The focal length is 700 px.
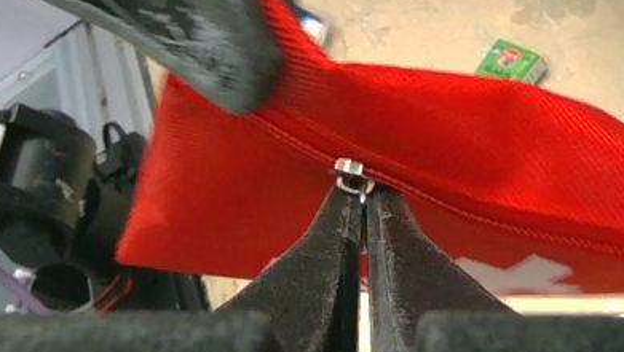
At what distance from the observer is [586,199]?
126mm

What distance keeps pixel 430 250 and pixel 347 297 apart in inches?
0.77

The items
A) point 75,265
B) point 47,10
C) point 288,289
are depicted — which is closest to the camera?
point 288,289

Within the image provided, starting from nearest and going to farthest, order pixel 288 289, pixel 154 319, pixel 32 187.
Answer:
1. pixel 154 319
2. pixel 288 289
3. pixel 32 187

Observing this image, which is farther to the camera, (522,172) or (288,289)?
(522,172)

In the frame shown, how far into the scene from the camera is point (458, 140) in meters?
0.12

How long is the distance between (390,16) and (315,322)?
1.577ft

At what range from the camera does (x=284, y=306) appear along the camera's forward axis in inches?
3.23

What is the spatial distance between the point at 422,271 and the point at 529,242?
47mm

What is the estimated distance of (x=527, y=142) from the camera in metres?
0.13

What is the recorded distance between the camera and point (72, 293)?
55.0cm

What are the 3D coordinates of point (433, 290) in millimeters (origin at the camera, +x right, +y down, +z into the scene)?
(15, 14, 86)

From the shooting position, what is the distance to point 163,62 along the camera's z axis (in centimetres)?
12.0

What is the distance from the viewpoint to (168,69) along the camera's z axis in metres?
0.12

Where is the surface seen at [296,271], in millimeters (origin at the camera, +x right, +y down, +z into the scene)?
(-2, 13, 94)

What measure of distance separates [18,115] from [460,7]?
31.0cm

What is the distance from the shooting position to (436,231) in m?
0.14

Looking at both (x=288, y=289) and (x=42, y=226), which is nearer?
(x=288, y=289)

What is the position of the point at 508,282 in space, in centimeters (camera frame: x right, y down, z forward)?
(4.3, 2.4, 15.2)

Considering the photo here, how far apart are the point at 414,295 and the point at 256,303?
19 mm

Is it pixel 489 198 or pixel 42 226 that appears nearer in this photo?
pixel 489 198

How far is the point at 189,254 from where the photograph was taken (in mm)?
159

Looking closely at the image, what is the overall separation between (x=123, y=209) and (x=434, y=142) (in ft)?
1.40
